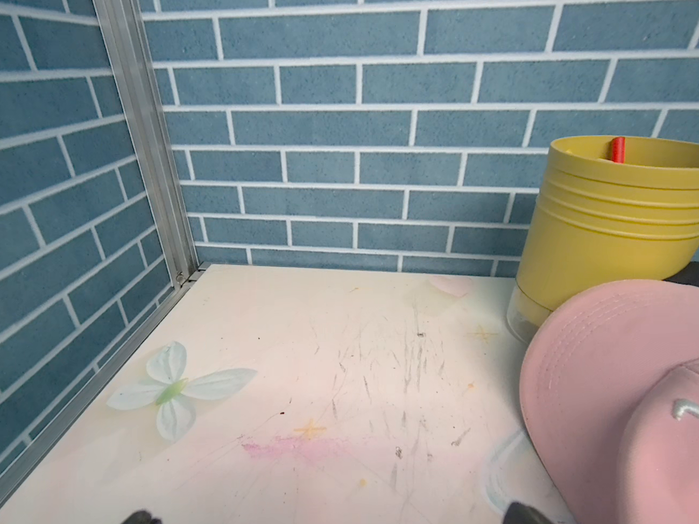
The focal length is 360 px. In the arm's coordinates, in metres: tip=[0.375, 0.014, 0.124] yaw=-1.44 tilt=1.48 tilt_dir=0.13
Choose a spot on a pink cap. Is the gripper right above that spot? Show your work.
Pink cap: at (692, 437)
Going straight down, the gripper lands: below the image
Error right in the image ~ 0.157 m
Error up in the image ~ 0.052 m
Image right, in the arm's axes = (cos(yaw), sin(yaw)) = (cos(-1.44), sin(-1.44)) = (0.130, -0.991)
Image up, in the arm's axes = (-sin(yaw), cos(yaw)) = (0.991, 0.130)
Move = error right * image right + error up * image up = 0.157 * (0.130, -0.991) + 0.052 * (0.991, 0.130) = (0.072, -0.149) m
Goal = tip + move = (0.375, 0.014) + (0.072, -0.149) = (0.447, -0.135) m
Distance to move = sqrt(0.072**2 + (-0.149)**2) = 0.165 m
Lined up (within 0.02 m)? 0.165 >= 0.02, so no
